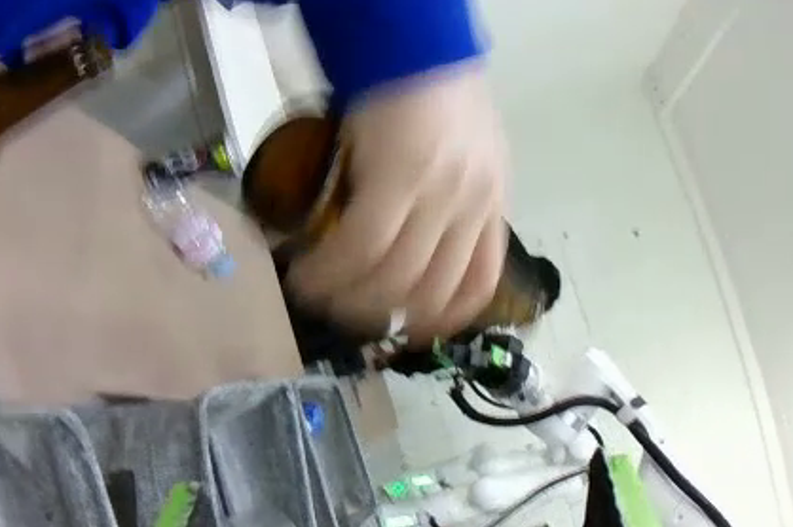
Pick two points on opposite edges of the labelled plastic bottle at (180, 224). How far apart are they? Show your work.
True size ≈ 5.5 cm
Edges: (165, 235), (202, 209)
Apparent size = √((202 − 165)² + (235 − 209)²) = 45 px
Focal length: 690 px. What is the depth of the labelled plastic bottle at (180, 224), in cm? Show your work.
Depth = focal length × true size / apparent size = 690 × 5.5 / 45 = 84.3 cm
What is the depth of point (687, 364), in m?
3.474
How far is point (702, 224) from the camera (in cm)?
343.4
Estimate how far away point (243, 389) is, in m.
0.561
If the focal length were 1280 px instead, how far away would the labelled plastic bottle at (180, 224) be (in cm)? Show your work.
Depth = focal length × true size / apparent size = 1280 × 5.5 / 45 = 156.4 cm
